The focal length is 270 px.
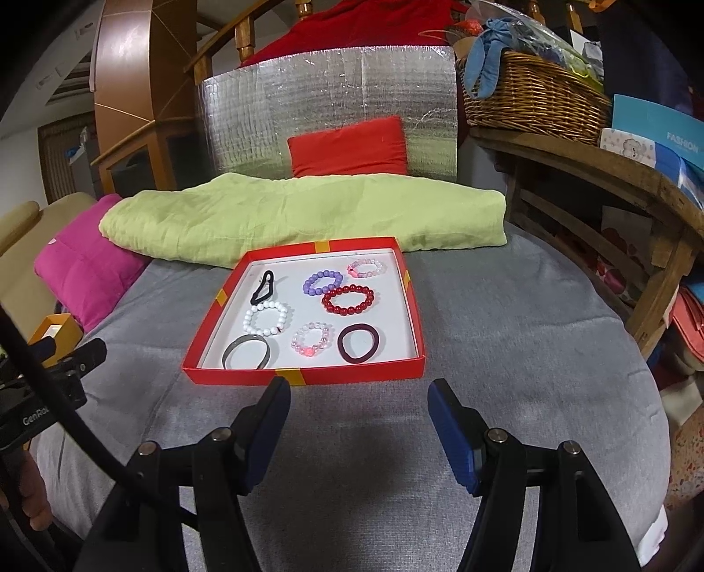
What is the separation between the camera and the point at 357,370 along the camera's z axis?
0.806 feet

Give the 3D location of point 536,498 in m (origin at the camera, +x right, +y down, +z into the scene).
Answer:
(0.147, 0.155, 0.144)

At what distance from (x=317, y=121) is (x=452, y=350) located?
3.066 ft

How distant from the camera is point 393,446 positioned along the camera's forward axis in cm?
20.4

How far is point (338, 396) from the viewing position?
0.820ft

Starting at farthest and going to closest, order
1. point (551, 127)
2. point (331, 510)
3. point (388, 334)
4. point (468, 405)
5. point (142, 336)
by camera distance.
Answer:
point (551, 127), point (142, 336), point (388, 334), point (468, 405), point (331, 510)

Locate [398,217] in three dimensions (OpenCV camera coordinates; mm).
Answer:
(73, -163, 453)

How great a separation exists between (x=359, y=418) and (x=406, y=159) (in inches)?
33.99

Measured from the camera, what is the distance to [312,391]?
256 mm

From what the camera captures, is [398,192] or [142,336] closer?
[142,336]

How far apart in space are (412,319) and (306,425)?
16.5 centimetres

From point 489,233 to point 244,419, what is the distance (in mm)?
494

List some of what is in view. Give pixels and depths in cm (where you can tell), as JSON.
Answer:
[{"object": "orange box", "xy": [57, 330]}, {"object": "magenta cushion", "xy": [83, 268]}, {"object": "maroon hair tie", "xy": [359, 343]}, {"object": "green folded quilt", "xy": [304, 211], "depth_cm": 46.8}, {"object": "black hair tie", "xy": [263, 288]}, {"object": "wicker basket", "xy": [533, 101]}]

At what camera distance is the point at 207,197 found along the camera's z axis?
570mm

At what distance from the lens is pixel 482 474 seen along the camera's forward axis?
63 mm

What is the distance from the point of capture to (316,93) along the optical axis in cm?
73.2

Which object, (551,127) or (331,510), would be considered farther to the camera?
(551,127)

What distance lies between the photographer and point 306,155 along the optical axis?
0.839 meters
